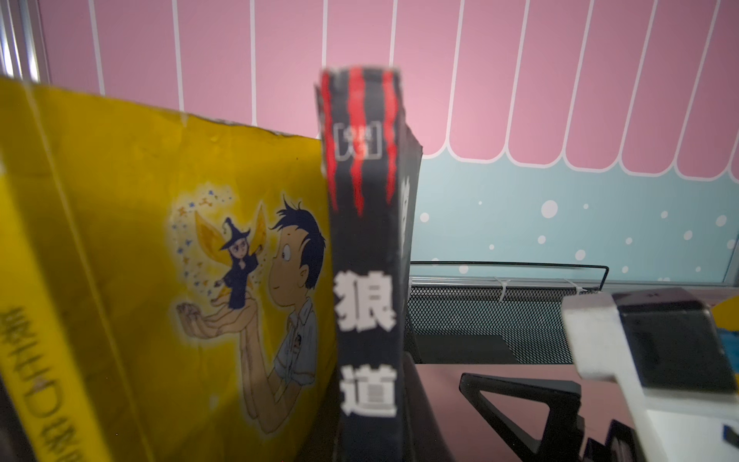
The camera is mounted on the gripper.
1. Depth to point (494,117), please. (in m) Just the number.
0.436
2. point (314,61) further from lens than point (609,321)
yes
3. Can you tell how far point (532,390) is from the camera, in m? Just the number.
0.184
